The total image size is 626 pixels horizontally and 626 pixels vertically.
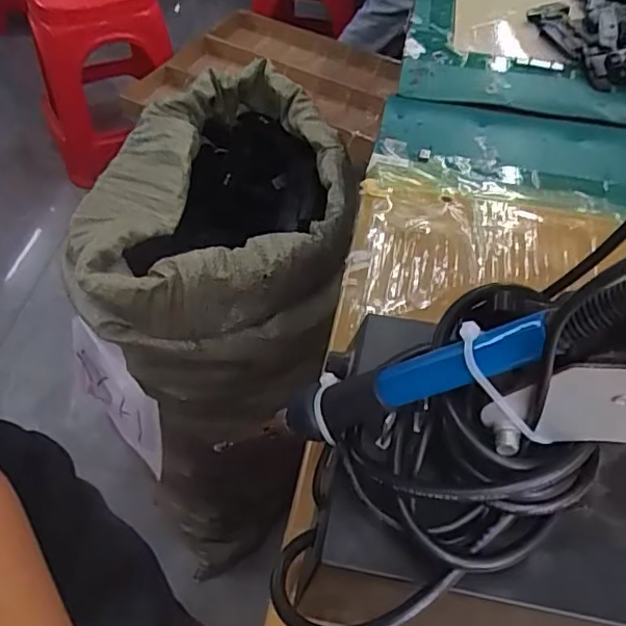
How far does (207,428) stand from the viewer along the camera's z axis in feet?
2.215

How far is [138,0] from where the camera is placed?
130.5 centimetres

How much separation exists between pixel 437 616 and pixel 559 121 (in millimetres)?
390

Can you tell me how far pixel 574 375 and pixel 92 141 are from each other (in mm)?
1569

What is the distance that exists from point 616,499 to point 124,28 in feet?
4.648

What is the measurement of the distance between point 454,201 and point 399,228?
1.93 inches

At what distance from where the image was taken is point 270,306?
592 mm

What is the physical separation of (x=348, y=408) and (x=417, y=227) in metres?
0.204

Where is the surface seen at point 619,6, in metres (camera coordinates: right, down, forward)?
(0.282, -0.282, 0.547)

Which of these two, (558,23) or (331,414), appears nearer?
(331,414)

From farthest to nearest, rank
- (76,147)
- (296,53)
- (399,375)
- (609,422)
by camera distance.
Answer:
1. (76,147)
2. (296,53)
3. (399,375)
4. (609,422)

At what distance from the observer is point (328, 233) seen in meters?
0.596

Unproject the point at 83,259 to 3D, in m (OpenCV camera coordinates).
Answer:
(-0.214, -0.050, 0.555)

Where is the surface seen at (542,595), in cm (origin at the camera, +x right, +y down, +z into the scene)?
(8.2, 10.1, 21.2)

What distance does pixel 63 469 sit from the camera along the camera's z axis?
0.486 metres

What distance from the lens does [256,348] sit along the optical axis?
0.615 metres

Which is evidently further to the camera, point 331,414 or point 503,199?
point 503,199

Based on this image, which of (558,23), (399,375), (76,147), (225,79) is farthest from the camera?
(76,147)

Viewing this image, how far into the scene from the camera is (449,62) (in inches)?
20.83

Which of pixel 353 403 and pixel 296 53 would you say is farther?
pixel 296 53

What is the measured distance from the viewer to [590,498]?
23.2 cm

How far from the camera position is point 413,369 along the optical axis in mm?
206

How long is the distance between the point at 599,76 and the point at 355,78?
918 mm
